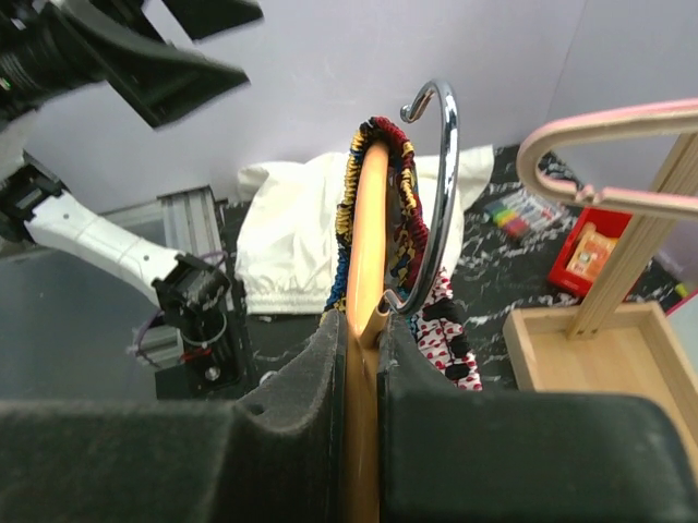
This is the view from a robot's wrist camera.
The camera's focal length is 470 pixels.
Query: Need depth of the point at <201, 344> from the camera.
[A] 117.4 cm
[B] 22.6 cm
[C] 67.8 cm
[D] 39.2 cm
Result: [C]
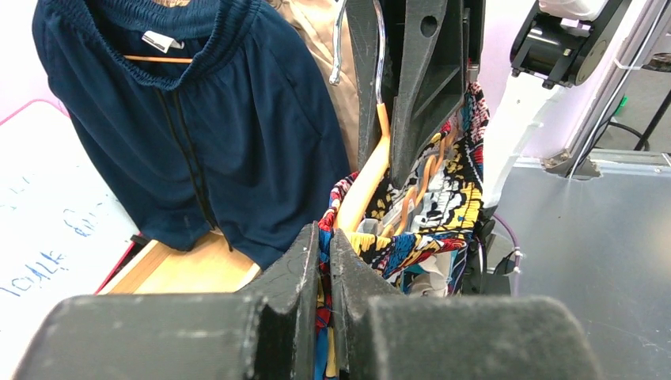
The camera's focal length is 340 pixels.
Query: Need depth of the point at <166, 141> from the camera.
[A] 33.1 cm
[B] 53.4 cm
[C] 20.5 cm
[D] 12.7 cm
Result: [B]
